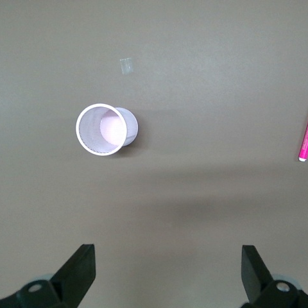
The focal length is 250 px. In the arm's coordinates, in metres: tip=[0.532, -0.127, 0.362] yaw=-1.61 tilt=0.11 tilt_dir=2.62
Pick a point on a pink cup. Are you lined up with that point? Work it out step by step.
Pink cup: pixel (106, 129)
Spot straight below the gripper: (189, 153)
Offset right in the image ≈ -0.163 m
Offset up in the image ≈ 0.055 m
Image right, in the arm's axes = (cos(yaw), sin(yaw)) = (cos(-1.61), sin(-1.61)) = (-0.039, -0.999)
Image up, in the arm's axes = (-sin(yaw), cos(yaw)) = (0.999, -0.039)
Move = offset right × image right + offset up × image up = -0.163 × (-0.039, -0.999) + 0.055 × (0.999, -0.039) = (0.061, 0.161) m
Target = tip + move = (0.532, -0.127) + (0.061, 0.161) = (0.593, 0.034) m
Length of the move = √(0.061² + 0.161²) = 0.172 m
Lined up (within 0.02 m)? 0.172 ≥ 0.02, so no
